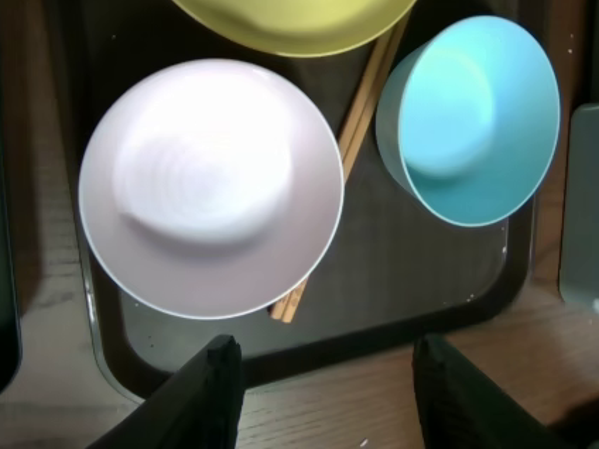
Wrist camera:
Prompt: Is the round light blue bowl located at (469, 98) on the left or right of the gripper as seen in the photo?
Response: It's right for the round light blue bowl located at (469, 98).

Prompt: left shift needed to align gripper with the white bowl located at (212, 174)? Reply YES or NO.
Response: YES.

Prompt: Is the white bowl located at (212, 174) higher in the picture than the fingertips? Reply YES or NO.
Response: YES.

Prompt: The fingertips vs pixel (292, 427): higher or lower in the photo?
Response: The fingertips are higher in the photo.

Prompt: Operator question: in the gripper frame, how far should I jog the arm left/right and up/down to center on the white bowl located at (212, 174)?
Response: The alignment correction needed for the white bowl located at (212, 174) in the gripper's frame is 6.0 cm left and 2.6 cm down.

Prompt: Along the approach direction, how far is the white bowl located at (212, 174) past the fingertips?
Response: Around 15.7 cm forward.

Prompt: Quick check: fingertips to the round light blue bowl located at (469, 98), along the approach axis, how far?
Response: That'd be 23.7 cm.

